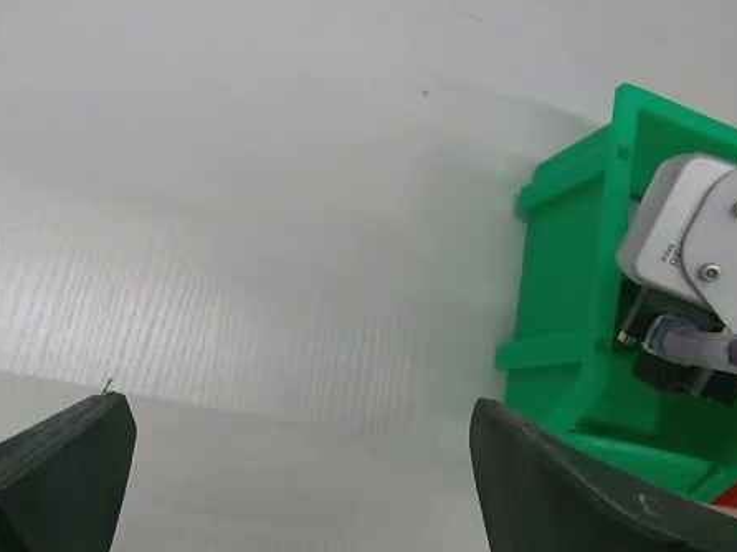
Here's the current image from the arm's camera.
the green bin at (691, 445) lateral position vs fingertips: 0.200 m to the right
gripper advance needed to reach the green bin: 0.089 m
